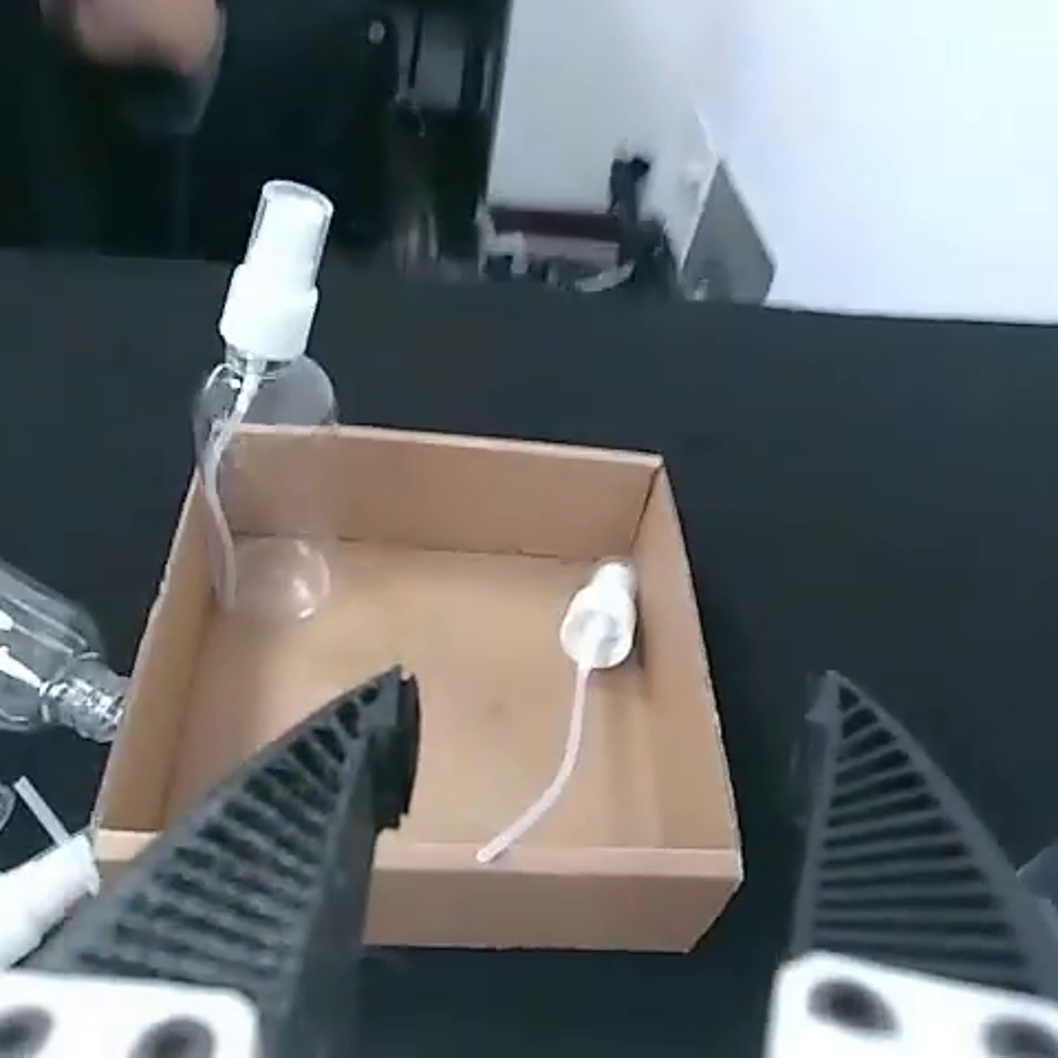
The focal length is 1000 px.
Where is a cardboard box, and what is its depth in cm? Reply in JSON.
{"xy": [545, 895], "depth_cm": 24.4}
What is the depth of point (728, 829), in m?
0.248
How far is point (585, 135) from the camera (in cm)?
132.3
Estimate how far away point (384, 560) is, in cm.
34.0
